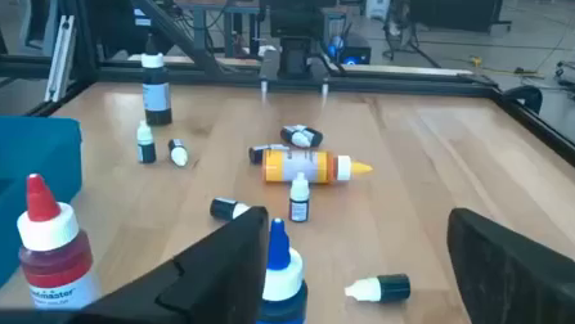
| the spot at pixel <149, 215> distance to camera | 0.398 metres |
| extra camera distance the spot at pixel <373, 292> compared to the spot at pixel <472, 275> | 0.210 metres |
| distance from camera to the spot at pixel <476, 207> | 0.426 metres |
